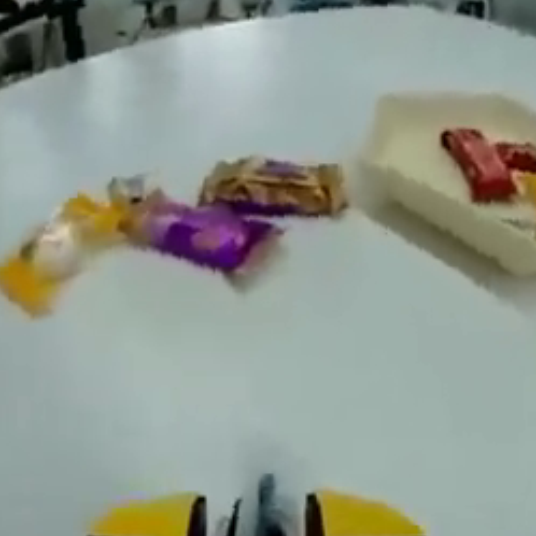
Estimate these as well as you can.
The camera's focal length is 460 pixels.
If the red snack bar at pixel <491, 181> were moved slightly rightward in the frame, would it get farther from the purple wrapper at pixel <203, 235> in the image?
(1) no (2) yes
(2) yes
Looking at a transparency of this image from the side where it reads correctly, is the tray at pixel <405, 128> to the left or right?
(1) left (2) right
(2) right
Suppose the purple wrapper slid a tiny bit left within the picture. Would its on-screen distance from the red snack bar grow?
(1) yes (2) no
(1) yes
